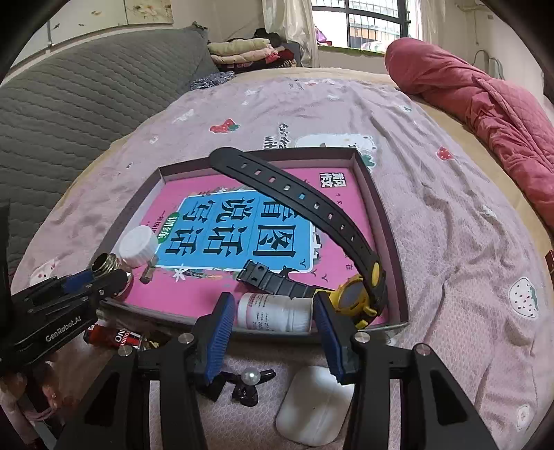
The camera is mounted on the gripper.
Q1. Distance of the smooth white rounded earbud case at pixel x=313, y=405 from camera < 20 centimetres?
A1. yes

